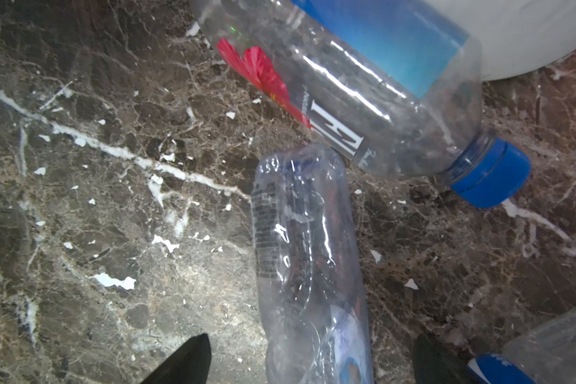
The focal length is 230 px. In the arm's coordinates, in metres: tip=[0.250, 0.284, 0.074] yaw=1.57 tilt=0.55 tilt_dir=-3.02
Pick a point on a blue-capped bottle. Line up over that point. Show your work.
Blue-capped bottle: pixel (371, 68)
Going straight down, the gripper lands at: (308, 338)
Error right in the image ≈ 0.028 m
Error up in the image ≈ 0.107 m
Image right, in the arm's axes = (cos(yaw), sin(yaw)) = (cos(1.57), sin(1.57)) = (0.001, 1.000)
Image up, in the arm's axes = (-sin(yaw), cos(yaw)) = (-1.000, 0.001)
Move = error right × image right + error up × image up = 0.028 × (0.001, 1.000) + 0.107 × (-1.000, 0.001) = (-0.107, 0.028) m
Goal = tip + move = (0.250, 0.284) + (-0.107, 0.028) = (0.143, 0.312) m
Distance to move = √((-0.107)² + 0.028²) = 0.111 m
Lined up before moving (within 0.02 m)? 0.111 ≥ 0.02, so no
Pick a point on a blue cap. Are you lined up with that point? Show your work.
Blue cap: pixel (498, 176)
Going straight down, the gripper lands at: (308, 338)
Error right in the image ≈ 0.087 m
Error up in the image ≈ 0.068 m
Image right, in the arm's axes = (cos(yaw), sin(yaw)) = (cos(1.57), sin(1.57)) = (0.001, 1.000)
Image up, in the arm's axes = (-sin(yaw), cos(yaw)) = (-1.000, 0.001)
Move = error right × image right + error up × image up = 0.087 × (0.001, 1.000) + 0.068 × (-1.000, 0.001) = (-0.068, 0.087) m
Goal = tip + move = (0.250, 0.284) + (-0.068, 0.087) = (0.182, 0.371) m
Distance to move = √((-0.068)² + 0.087²) = 0.110 m
Lined up (within 0.02 m)? 0.110 ≥ 0.02, so no
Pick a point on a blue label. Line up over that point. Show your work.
Blue label: pixel (397, 32)
Going straight down, the gripper lands at: (308, 338)
Error right in the image ≈ 0.038 m
Error up in the image ≈ 0.121 m
Image right, in the arm's axes = (cos(yaw), sin(yaw)) = (cos(1.57), sin(1.57)) = (0.001, 1.000)
Image up, in the arm's axes = (-sin(yaw), cos(yaw)) = (-1.000, 0.001)
Move = error right × image right + error up × image up = 0.038 × (0.001, 1.000) + 0.121 × (-1.000, 0.001) = (-0.121, 0.038) m
Goal = tip + move = (0.250, 0.284) + (-0.121, 0.038) = (0.129, 0.322) m
Distance to move = √((-0.121)² + 0.038²) = 0.127 m
Lined up before moving (within 0.02 m)? 0.127 ≥ 0.02, so no
